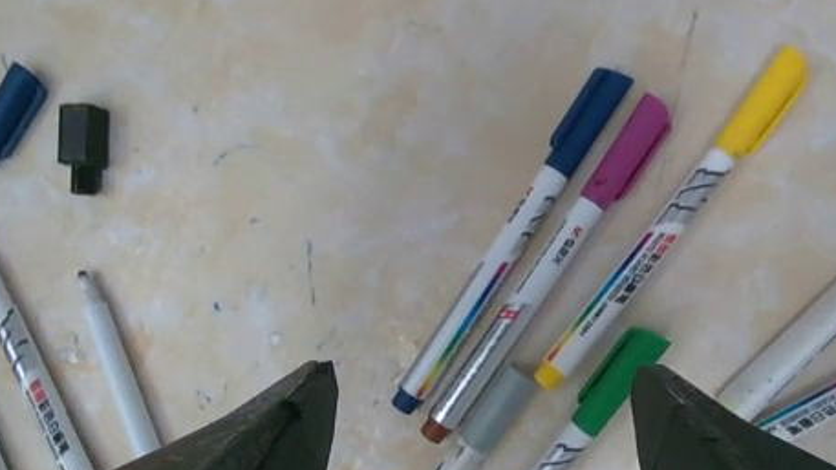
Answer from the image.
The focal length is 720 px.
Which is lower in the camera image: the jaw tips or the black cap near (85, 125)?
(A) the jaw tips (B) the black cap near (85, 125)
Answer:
(A) the jaw tips
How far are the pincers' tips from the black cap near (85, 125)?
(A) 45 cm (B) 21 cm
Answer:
(B) 21 cm
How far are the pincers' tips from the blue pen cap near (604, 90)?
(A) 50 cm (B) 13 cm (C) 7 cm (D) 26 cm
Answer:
(B) 13 cm
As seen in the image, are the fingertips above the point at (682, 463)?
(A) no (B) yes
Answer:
(B) yes
